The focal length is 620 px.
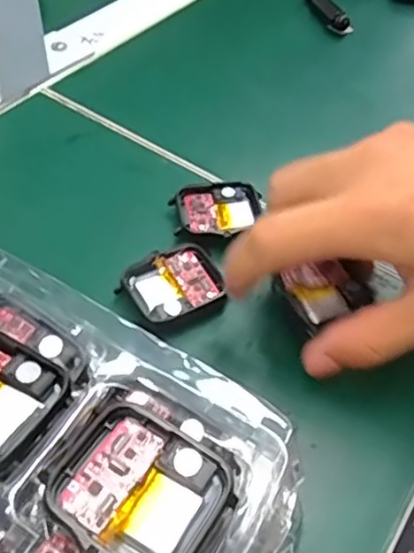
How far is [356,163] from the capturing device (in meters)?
0.230

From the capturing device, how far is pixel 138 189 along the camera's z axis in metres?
0.344

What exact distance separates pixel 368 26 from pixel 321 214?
31.4 cm

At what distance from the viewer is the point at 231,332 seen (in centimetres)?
28.4

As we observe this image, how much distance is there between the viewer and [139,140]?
36.7 cm

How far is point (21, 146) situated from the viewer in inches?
13.93

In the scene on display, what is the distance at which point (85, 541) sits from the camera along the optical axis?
16.0 cm

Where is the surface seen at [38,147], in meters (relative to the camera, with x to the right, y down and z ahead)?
(-0.095, -0.074, 0.357)

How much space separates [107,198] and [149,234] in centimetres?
3.4

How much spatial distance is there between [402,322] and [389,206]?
49mm

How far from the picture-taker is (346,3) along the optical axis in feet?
1.564

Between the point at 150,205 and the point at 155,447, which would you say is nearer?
the point at 155,447

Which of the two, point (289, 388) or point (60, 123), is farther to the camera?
point (60, 123)

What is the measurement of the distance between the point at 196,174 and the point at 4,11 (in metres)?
0.139

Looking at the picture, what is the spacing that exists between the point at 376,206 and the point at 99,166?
18.8 cm

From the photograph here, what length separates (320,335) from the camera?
25.3 centimetres

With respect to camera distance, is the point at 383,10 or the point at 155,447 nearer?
the point at 155,447

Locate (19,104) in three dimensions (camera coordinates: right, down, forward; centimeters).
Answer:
(-11.3, -10.5, 38.2)

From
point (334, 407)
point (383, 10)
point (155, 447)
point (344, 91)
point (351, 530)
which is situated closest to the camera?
point (155, 447)

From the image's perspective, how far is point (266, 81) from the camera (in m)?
0.442

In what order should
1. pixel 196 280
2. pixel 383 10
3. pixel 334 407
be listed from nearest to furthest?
1. pixel 334 407
2. pixel 196 280
3. pixel 383 10

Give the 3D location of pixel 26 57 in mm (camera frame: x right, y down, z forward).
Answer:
(-108, -131, 377)

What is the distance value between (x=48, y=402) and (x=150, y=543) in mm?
51
